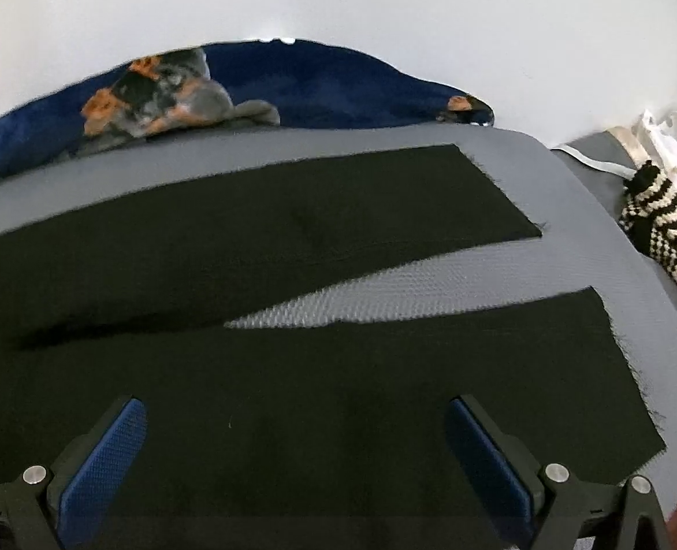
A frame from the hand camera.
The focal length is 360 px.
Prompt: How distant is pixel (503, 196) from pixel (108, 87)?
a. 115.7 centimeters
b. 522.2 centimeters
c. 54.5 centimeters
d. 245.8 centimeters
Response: c

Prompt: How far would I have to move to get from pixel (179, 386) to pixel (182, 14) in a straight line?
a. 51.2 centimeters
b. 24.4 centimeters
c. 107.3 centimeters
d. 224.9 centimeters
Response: a

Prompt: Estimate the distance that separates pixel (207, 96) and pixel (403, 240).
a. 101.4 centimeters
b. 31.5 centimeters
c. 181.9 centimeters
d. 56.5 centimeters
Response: b

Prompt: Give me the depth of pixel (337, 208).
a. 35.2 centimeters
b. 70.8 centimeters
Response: a

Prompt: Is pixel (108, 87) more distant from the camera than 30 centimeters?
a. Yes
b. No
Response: a

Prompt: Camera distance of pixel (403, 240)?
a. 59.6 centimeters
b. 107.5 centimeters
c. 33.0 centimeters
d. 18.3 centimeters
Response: c

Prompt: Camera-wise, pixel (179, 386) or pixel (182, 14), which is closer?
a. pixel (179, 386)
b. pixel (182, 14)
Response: a

